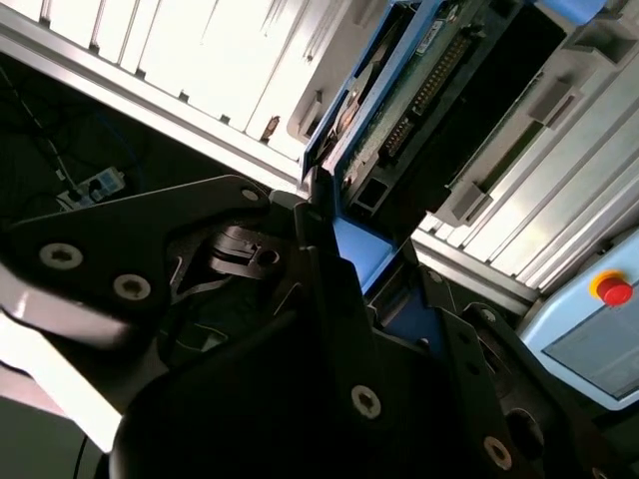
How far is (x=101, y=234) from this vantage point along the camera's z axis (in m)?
0.07

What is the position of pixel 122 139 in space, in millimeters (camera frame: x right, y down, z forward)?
(-606, -304, 1213)

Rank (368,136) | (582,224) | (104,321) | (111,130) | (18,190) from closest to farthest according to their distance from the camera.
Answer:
(104,321) < (368,136) < (582,224) < (111,130) < (18,190)

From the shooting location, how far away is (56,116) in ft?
3.84

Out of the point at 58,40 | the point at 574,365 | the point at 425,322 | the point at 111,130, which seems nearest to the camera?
the point at 425,322

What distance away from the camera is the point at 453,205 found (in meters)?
0.39

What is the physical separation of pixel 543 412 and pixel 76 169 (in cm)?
144.7

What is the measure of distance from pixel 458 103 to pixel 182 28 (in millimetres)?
290

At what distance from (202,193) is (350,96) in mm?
119

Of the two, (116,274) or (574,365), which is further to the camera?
(574,365)

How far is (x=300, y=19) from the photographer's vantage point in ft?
1.05

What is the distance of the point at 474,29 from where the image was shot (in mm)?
109

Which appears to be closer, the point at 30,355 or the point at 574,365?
the point at 30,355

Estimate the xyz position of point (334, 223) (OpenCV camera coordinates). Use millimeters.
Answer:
(5, -5, 131)

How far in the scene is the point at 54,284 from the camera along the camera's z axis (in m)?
0.06

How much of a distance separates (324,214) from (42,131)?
1.40 m

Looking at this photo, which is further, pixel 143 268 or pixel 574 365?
pixel 574 365

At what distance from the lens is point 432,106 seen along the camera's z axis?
11.9cm

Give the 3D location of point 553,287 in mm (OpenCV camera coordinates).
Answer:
(276, 59, 459)

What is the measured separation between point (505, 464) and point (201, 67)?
1.161 ft

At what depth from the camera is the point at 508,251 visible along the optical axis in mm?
437

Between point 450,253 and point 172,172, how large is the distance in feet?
3.48

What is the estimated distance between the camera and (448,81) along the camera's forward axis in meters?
0.12
